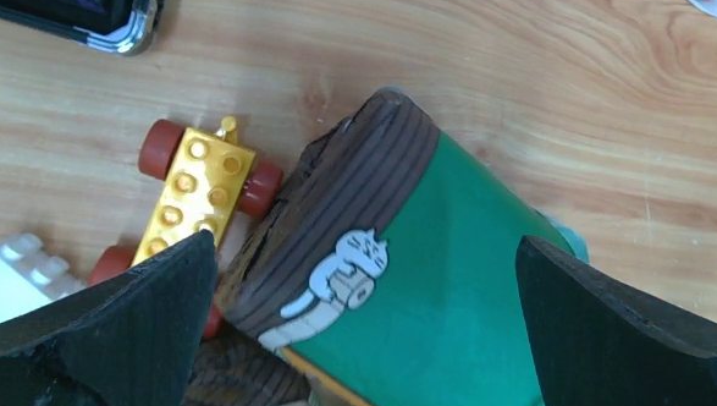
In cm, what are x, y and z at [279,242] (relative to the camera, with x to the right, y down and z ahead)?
(-2.6, 1.3, 17.8)

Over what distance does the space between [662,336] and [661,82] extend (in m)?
0.26

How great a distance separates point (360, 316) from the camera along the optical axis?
0.588ft

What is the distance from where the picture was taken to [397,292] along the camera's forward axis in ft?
0.59

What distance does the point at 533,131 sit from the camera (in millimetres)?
284

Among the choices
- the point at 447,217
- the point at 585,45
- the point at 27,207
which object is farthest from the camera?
the point at 585,45

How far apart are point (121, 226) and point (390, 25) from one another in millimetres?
166

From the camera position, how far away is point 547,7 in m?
0.28

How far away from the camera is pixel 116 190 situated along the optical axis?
0.26 meters

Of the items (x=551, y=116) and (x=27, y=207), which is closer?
(x=27, y=207)

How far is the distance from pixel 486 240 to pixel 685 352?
11.9 cm

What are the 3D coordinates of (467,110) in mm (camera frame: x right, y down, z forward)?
(58, -49, 277)

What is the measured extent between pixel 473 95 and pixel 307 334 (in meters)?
0.16

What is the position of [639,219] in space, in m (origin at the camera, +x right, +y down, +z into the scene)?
(0.163, 0.010, 0.301)

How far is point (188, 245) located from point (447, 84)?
184 mm

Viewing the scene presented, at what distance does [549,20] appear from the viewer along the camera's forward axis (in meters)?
0.28

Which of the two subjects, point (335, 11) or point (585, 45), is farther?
point (585, 45)

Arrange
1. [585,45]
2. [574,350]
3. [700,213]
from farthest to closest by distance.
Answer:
[700,213], [585,45], [574,350]

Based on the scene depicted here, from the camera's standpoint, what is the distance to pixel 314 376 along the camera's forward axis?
0.20 m

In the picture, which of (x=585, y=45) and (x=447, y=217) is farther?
(x=585, y=45)

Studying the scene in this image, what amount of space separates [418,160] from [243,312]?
79 millimetres

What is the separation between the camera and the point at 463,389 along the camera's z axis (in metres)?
0.19

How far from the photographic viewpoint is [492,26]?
0.893ft
